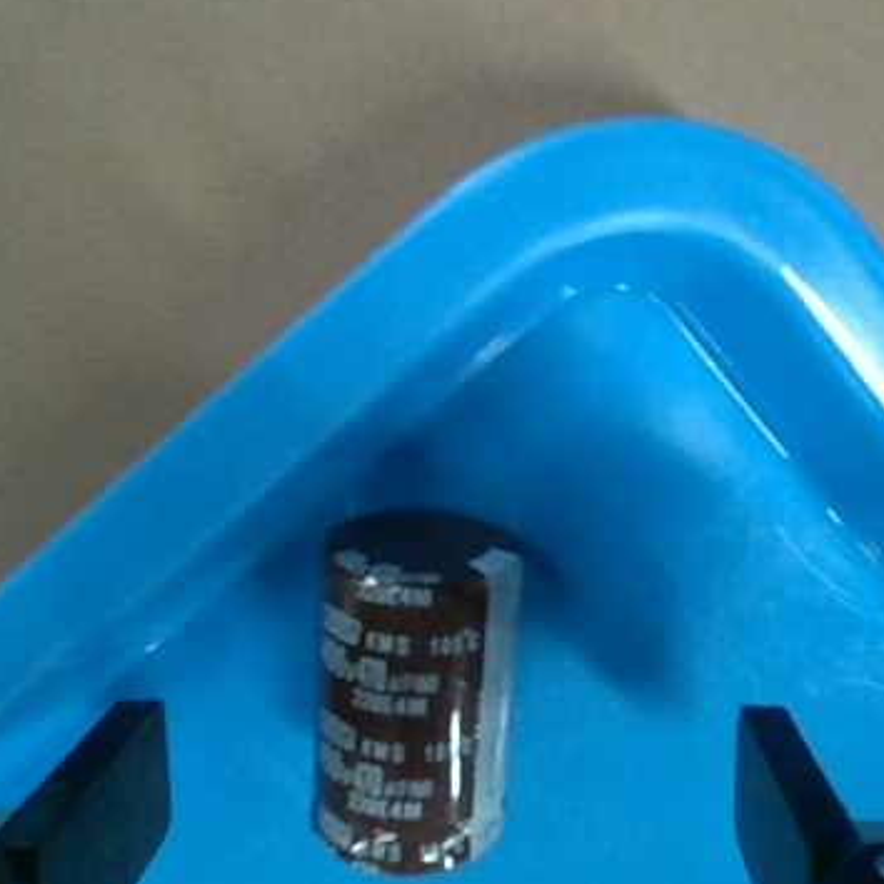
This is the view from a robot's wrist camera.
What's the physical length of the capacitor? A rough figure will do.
about 52mm
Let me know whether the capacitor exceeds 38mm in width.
no
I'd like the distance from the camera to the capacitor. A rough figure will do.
about 129mm
